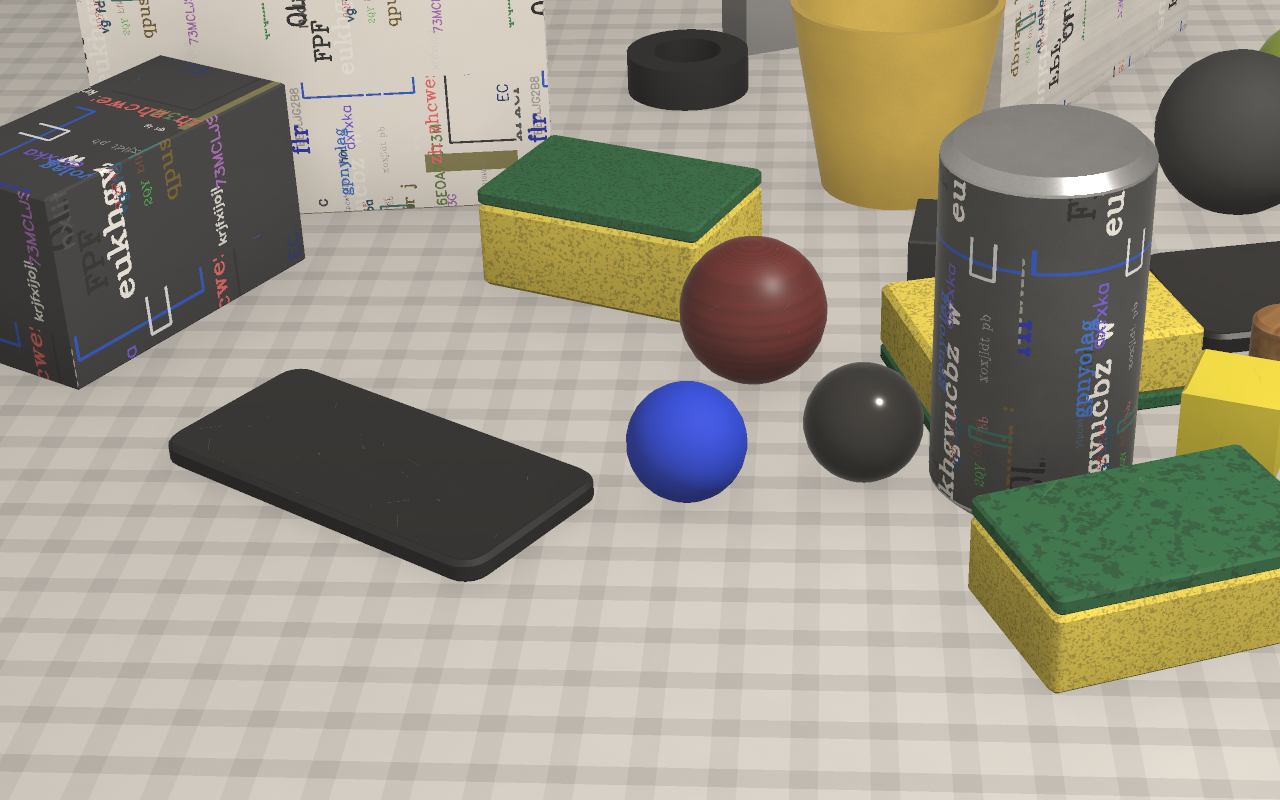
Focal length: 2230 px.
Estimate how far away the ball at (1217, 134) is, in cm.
88.4
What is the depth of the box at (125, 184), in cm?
87.6
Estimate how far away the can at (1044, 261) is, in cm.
70.0
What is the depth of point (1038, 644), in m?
0.64
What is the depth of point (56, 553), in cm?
72.2
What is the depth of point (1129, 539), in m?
0.65
